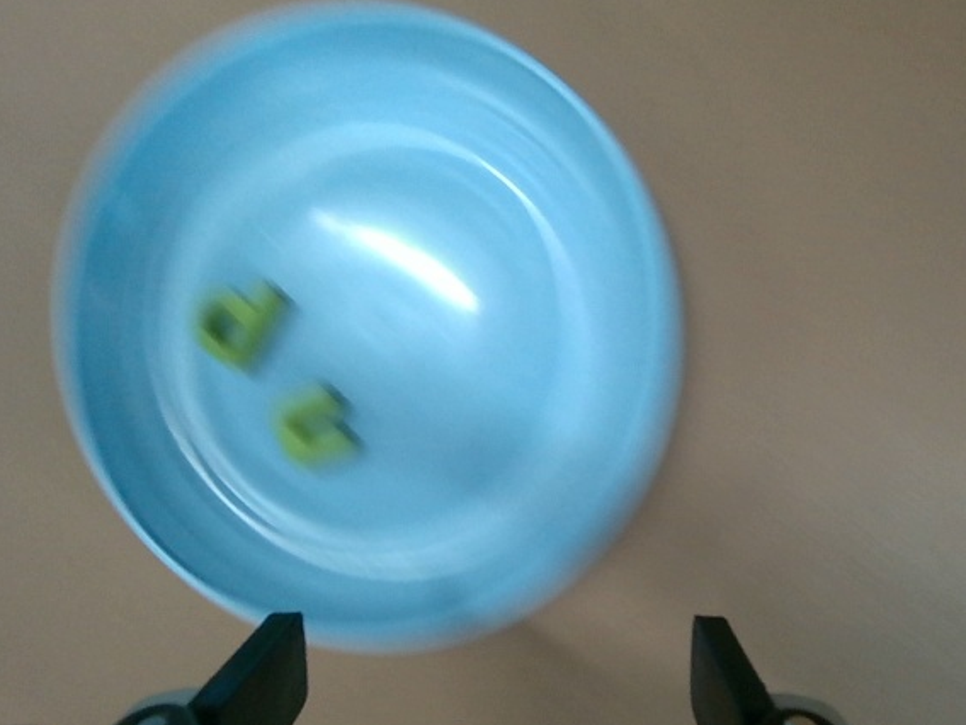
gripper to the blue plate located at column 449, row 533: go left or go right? left
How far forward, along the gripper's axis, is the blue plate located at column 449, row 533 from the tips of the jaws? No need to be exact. 6 cm
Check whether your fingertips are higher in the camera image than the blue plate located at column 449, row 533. no
